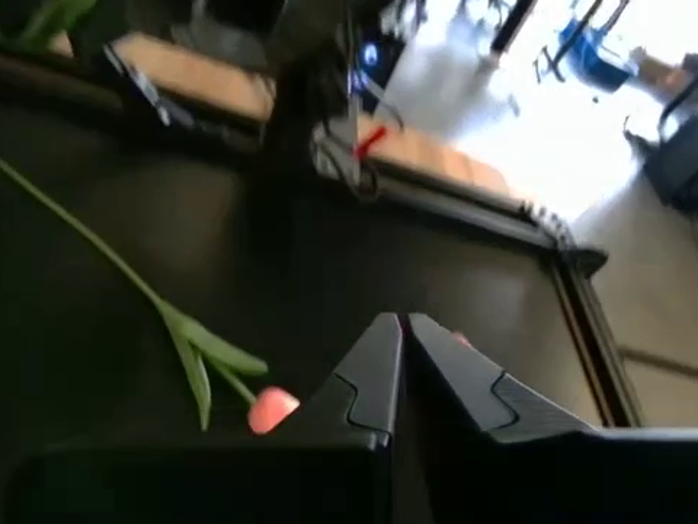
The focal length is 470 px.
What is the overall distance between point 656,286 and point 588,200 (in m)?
0.613

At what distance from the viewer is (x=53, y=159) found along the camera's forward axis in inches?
16.87

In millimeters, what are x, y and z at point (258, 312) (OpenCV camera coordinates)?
(-75, 42, 397)

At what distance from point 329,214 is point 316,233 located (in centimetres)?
3.7

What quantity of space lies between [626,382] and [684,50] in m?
4.975

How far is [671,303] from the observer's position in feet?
7.283

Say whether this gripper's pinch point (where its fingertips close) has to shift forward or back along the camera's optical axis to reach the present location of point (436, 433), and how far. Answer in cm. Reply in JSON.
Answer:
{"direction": "back", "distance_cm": 3.0}

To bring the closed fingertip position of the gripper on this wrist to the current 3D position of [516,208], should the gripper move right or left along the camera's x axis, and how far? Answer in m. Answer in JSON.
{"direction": "right", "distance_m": 0.207}

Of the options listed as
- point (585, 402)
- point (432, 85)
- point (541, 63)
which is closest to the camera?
point (585, 402)

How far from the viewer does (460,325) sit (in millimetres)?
470

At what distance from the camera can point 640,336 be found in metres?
1.965

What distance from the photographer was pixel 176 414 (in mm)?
321

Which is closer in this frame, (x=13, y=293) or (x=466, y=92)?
(x=13, y=293)

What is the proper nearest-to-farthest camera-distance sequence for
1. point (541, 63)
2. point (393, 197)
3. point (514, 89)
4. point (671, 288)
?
point (393, 197), point (671, 288), point (514, 89), point (541, 63)

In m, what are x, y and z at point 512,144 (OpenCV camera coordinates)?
(0.976, -0.698, 2.764)

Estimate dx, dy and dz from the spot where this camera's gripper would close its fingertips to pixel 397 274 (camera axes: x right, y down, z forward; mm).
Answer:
(36, -5, 378)

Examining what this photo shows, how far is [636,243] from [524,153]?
0.795 metres

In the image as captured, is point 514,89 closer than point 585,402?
No

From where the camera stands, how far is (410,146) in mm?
642

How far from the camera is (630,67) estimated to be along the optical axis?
402.6cm

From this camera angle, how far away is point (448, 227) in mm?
570

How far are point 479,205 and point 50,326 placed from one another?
1.546 feet

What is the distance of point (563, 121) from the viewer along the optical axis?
3288mm

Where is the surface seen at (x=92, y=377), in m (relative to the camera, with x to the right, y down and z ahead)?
(-0.169, 0.076, 0.317)

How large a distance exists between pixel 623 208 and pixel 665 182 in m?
0.565

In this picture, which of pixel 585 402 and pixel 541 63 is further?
pixel 541 63

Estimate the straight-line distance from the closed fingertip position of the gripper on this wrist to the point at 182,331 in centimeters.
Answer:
27.6
